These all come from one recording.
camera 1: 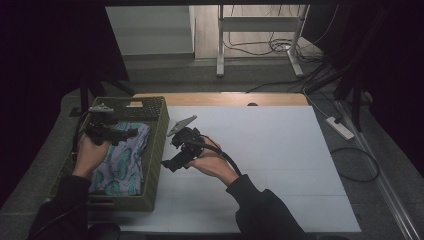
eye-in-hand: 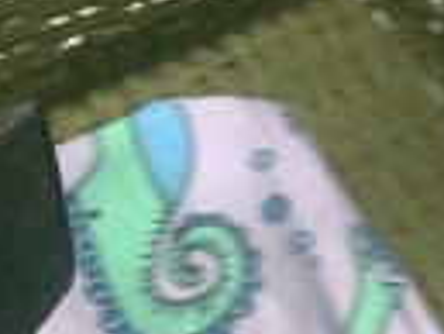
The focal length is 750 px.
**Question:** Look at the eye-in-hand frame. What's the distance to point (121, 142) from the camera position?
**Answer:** 22.1cm or so.

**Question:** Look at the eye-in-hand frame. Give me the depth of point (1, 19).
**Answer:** Close to 25.3cm.

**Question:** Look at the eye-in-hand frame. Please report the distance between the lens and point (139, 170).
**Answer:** Roughly 21.9cm.

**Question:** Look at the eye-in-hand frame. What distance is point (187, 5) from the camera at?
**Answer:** The camera is 28.0cm from point (187, 5).

